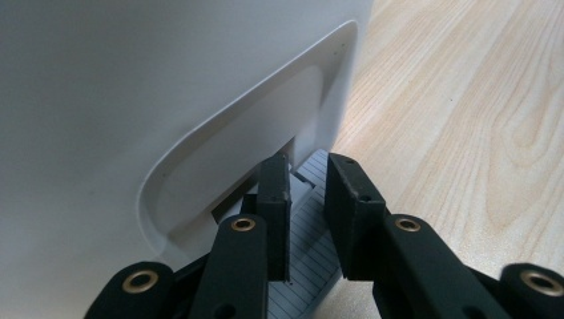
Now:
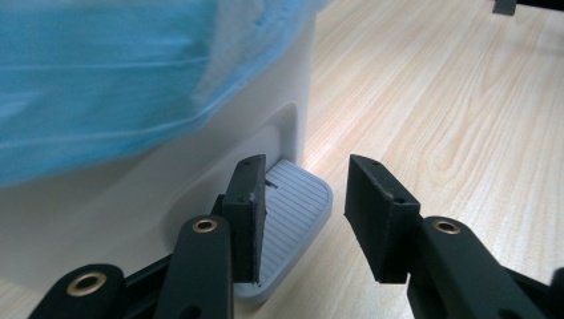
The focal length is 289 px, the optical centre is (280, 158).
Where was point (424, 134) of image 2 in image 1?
[495, 101]
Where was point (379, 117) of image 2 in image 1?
[435, 79]
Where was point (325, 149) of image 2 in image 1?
[368, 116]
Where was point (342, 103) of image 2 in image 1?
[386, 60]
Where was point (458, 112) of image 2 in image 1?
[537, 74]
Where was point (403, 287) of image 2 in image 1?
hidden
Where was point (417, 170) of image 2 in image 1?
[490, 146]
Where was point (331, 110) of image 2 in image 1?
[373, 69]
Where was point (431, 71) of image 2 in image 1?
[496, 24]
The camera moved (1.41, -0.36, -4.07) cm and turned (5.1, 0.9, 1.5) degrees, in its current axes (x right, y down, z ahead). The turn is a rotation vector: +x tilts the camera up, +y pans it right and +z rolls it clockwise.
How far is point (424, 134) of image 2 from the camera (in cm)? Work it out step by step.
Same point in image 1: (495, 101)
Lens distortion: small
Without the rotation = (495, 101) rotated by (-5.1, -0.9, -1.5) degrees = (484, 122)
Parallax in x = 484 - 424 = 60 px
Pixels from centre = 484 - 280 = 204 px
Depth = (focal length * move right - pixels from centre * move ahead) / parallax = (289 * 1.41 - 204 * (-4.07)) / 60 = (407.49 - (-830.28)) / 60 = 1237.77 / 60 = 20.6 cm
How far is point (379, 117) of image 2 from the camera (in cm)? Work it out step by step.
Same point in image 1: (435, 79)
Lens distortion: small
Without the rotation = (435, 79) rotated by (-5.1, -0.9, -1.5) degrees = (424, 103)
Parallax in x = 424 - 379 = 45 px
Pixels from centre = 424 - 280 = 144 px
Depth = (focal length * move right - pixels from centre * move ahead) / parallax = (289 * 1.41 - 144 * (-4.07)) / 45 = (407.49 - (-586.08)) / 45 = 993.57 / 45 = 22.1 cm
